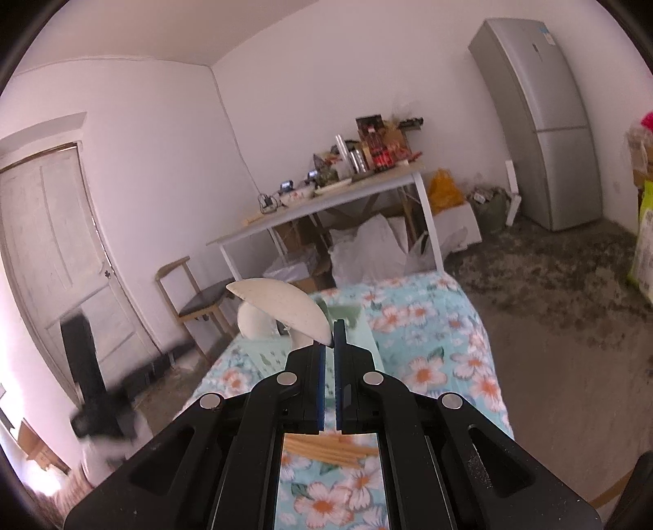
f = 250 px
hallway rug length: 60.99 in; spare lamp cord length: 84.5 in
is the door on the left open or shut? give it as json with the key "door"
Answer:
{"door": "shut"}
Depth of the surface at [426, 111] from the viewer in cm?
Answer:
166 cm
Is the cream-white spoon-like utensil seen at [282, 304] set back farther from the camera than the surface at [184, 79]?
Answer:
no
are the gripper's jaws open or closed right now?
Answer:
closed, or very nearly
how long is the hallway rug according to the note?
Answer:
the hallway rug is 60.99 in long.
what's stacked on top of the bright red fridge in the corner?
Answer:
the fridge is grey, not red
Give the depth of the surface at [270, 442] relative to the camera. Answer in cm.
Answer:
5 cm
